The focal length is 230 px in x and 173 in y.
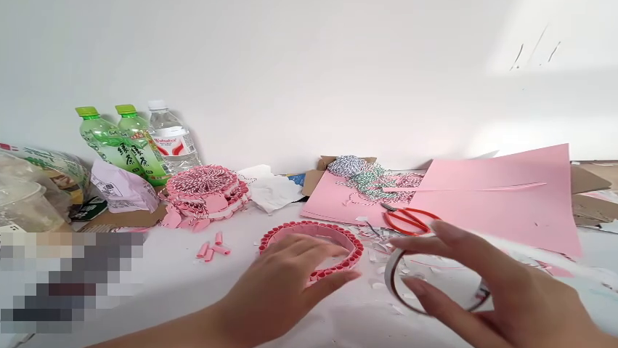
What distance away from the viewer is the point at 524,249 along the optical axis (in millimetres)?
167

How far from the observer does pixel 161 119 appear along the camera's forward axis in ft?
1.400

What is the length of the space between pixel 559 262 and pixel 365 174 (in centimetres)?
37.1

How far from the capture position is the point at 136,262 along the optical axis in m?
0.276

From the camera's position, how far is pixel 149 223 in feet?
1.200

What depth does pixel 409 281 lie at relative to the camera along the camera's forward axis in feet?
0.431

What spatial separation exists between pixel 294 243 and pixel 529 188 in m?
0.460

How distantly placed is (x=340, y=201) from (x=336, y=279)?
0.283 metres

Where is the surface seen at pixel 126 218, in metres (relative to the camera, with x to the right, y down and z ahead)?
(-0.331, 0.103, 0.381)

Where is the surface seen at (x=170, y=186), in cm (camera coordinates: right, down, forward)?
(-24.6, 2.7, 39.4)

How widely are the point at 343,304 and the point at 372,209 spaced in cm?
22.8

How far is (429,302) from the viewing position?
0.124 meters

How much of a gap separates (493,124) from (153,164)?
2.511 feet

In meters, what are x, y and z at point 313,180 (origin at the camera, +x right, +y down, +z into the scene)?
(0.009, 0.019, 0.516)

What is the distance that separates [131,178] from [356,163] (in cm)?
42.4

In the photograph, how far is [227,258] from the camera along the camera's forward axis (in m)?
0.288

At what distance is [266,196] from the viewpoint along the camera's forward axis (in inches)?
18.04

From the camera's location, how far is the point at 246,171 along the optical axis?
0.544m
